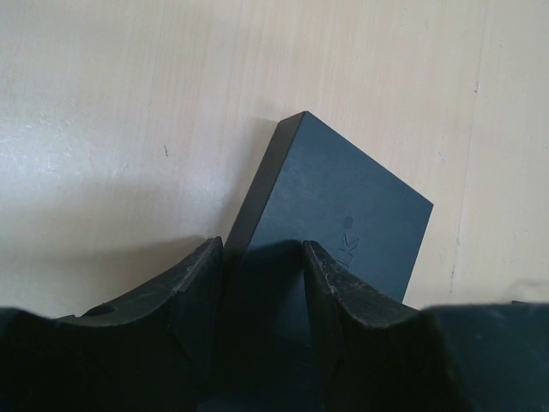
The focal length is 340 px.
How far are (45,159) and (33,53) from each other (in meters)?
0.038

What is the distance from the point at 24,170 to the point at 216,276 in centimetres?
8.0

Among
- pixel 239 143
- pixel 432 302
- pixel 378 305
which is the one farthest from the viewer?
pixel 432 302

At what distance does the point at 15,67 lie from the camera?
0.382 feet

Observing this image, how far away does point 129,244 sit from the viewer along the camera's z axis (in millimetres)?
136

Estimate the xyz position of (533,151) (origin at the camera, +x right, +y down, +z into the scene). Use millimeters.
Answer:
(228, -53, 294)

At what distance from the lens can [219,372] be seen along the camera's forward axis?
133mm

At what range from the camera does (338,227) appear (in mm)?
155

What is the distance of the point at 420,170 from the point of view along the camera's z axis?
0.726 ft

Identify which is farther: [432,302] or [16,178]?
[432,302]

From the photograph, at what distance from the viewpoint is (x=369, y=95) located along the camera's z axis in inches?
7.77

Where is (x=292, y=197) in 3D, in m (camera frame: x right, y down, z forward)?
(0.006, -0.006, 0.143)

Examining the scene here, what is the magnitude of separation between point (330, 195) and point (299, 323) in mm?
58

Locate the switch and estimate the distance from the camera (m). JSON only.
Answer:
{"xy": [343, 206], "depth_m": 0.156}

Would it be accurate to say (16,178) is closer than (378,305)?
No

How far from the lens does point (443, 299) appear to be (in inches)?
9.33

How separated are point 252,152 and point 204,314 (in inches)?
3.12

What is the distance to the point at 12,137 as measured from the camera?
0.383ft
